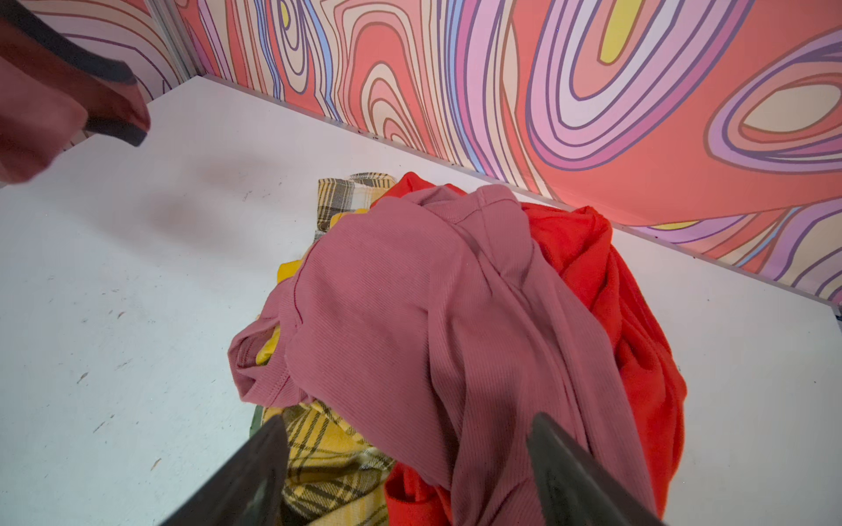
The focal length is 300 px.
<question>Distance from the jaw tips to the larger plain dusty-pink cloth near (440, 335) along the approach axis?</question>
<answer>0.071 m.</answer>
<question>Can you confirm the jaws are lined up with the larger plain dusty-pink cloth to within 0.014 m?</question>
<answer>No.</answer>
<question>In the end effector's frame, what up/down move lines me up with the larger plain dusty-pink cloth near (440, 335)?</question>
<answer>0.024 m down.</answer>
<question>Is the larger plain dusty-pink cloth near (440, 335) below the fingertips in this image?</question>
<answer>No.</answer>
